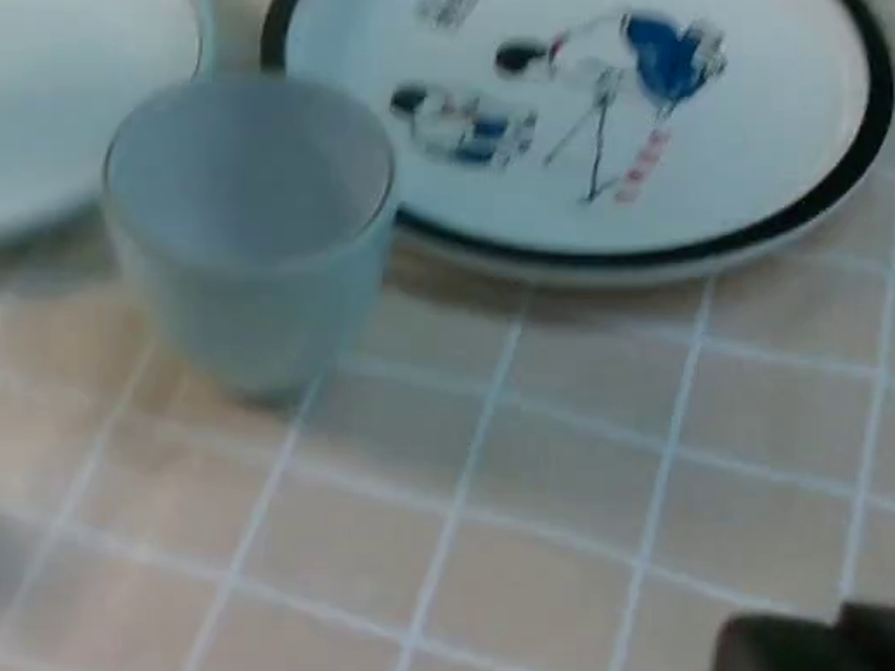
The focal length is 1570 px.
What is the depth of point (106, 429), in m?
0.428
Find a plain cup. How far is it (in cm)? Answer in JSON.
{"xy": [251, 154], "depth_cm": 41.7}
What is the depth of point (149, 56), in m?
0.513
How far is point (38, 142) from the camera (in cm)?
49.5
